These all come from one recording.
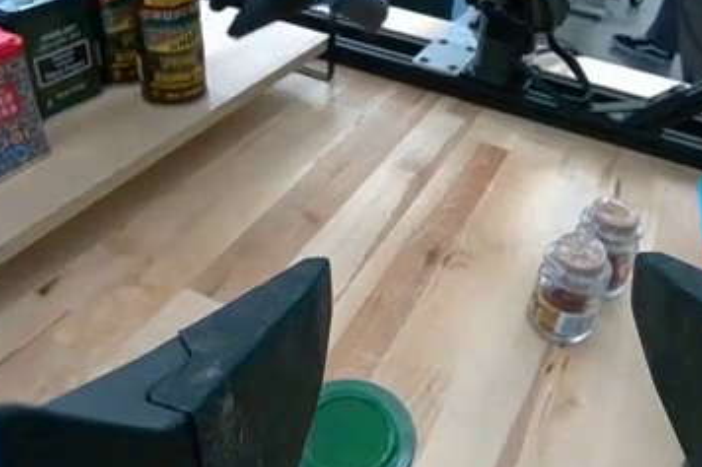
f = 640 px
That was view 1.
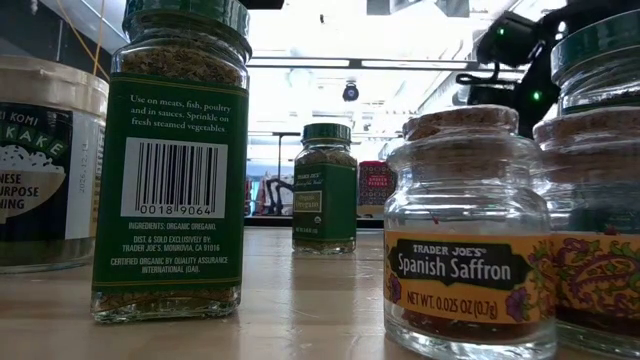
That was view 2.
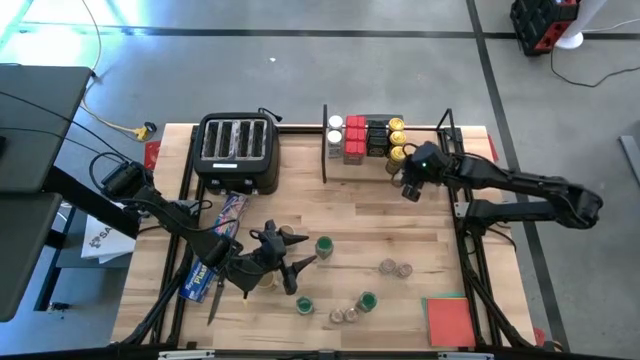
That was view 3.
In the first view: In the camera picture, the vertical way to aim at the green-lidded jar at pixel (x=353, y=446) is down.
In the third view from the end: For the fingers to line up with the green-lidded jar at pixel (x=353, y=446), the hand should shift three centimetres to the left.
